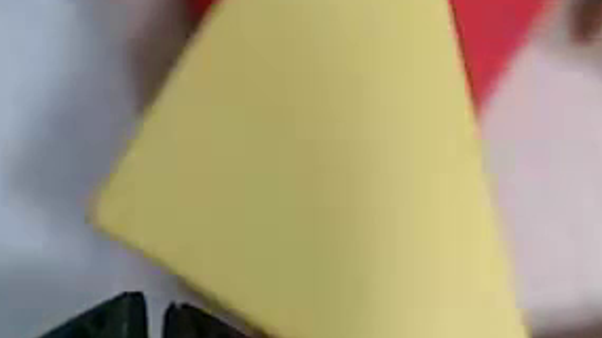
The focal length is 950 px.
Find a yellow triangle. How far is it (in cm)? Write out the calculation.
Pixel: (301, 167)
Edge pixels: (95, 212), (476, 125)
Size in the image = √((476 − 95)² + (212 − 125)²) = 391 px
True size ≈ 4.9 cm
Depth = focal length × true size / size in the image = 950 × 4.9 / 391 = 11.9 cm
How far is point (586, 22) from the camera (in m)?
0.132
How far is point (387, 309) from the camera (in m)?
0.118
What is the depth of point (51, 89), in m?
0.140
